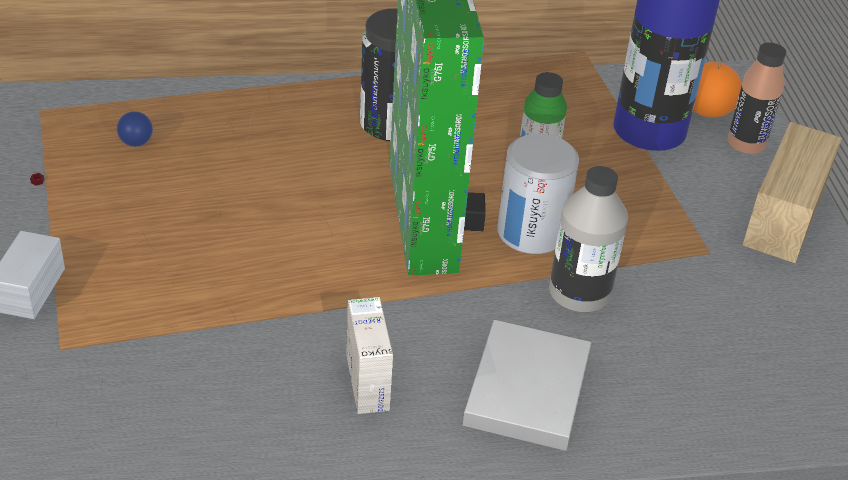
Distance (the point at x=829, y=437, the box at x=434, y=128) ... 1.5 ft
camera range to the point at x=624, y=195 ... 4.8 ft
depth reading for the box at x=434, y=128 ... 4.0 ft
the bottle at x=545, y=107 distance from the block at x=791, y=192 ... 0.9 ft
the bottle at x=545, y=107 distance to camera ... 4.7 ft
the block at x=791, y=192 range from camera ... 4.4 ft
